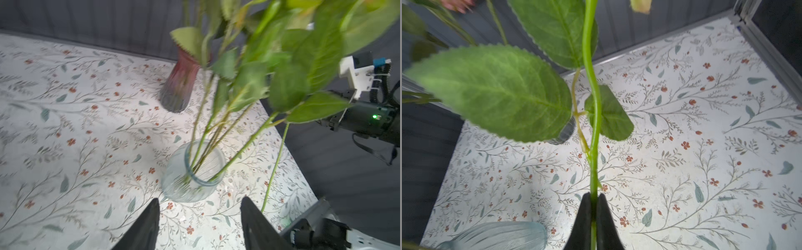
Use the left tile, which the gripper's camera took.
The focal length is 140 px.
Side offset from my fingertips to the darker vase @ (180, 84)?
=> left: 2.0 in
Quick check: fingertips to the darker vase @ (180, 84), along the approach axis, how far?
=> 14.3 in
